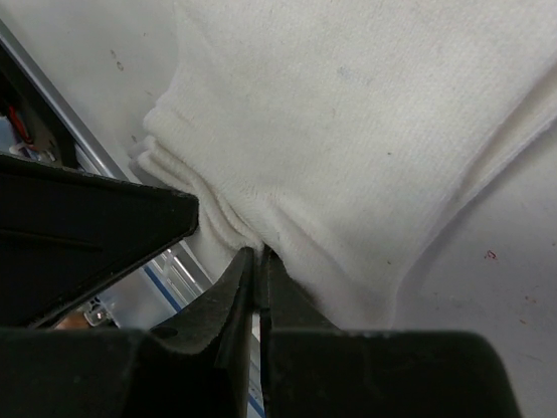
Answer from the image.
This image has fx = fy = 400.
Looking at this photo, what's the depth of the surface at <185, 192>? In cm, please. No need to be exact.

~15 centimetres

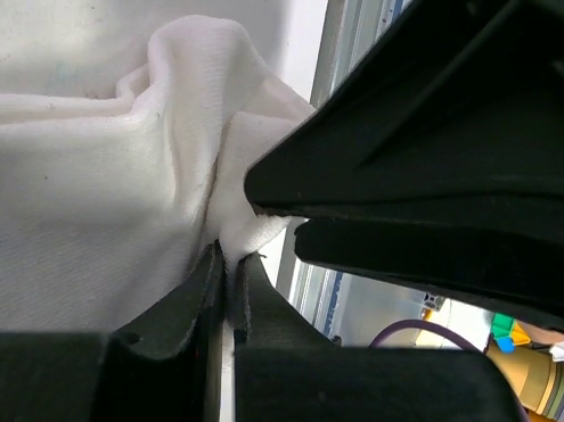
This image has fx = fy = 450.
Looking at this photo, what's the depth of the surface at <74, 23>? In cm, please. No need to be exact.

~9 centimetres

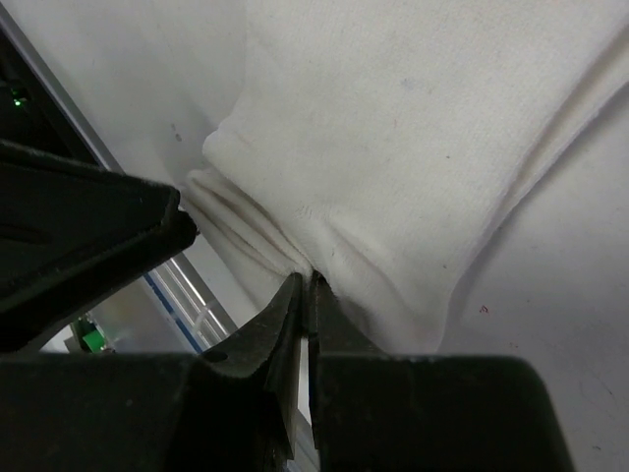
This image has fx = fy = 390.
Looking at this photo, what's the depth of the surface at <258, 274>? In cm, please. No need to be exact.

~15 centimetres

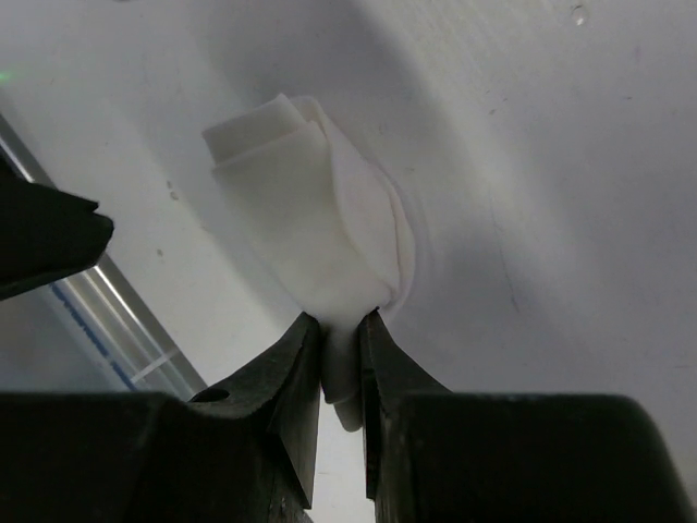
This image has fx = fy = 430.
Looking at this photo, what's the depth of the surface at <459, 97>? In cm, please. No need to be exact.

~11 centimetres

